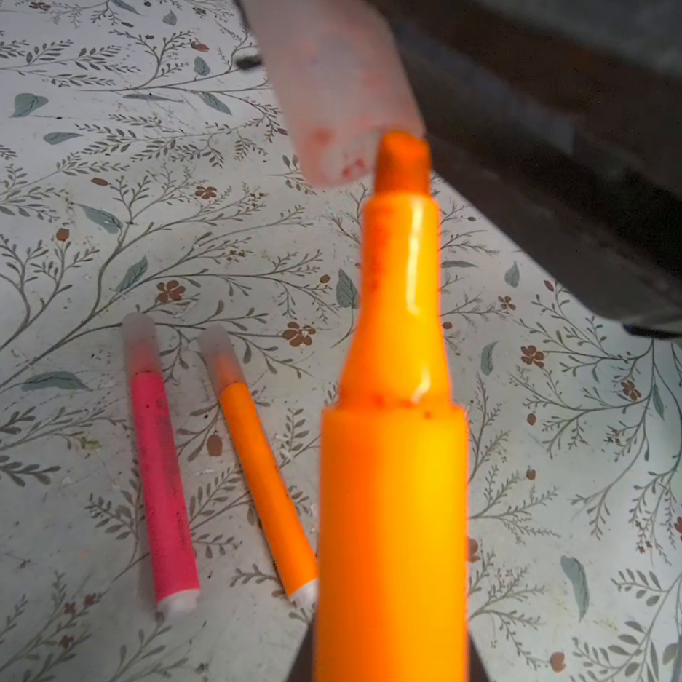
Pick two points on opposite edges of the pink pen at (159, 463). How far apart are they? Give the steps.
Actual span ≈ 13.6 cm
Edge pixels: (139, 314), (180, 614)
Span in the image = √((180 − 139)² + (614 − 314)²) = 303 px
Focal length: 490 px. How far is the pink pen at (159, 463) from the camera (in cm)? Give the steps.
Distance = focal length × actual span ÷ span in the image = 490 × 13.6 ÷ 303 = 22.0 cm
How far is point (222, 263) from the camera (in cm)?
30.5
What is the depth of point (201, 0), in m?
0.518
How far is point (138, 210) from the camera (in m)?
0.309
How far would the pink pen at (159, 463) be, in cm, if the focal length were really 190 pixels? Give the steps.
Distance = focal length × actual span ÷ span in the image = 190 × 13.6 ÷ 303 = 8.5 cm
